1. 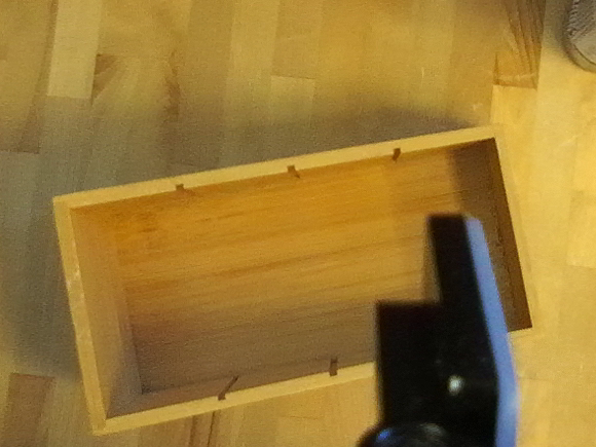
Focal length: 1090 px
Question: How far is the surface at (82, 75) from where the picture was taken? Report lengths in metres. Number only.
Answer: 0.690

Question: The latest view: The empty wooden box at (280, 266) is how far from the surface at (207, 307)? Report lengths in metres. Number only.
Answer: 0.052

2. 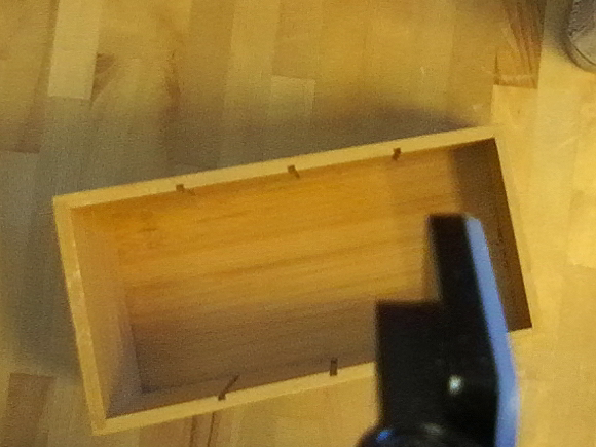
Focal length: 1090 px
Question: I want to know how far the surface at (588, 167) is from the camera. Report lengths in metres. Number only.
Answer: 0.675

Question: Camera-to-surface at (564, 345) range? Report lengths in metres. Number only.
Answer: 0.672

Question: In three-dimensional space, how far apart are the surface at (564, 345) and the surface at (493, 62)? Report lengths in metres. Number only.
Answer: 0.182

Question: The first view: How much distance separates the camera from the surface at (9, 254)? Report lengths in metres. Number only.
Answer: 0.689

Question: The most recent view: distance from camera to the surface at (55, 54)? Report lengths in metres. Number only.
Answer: 0.691

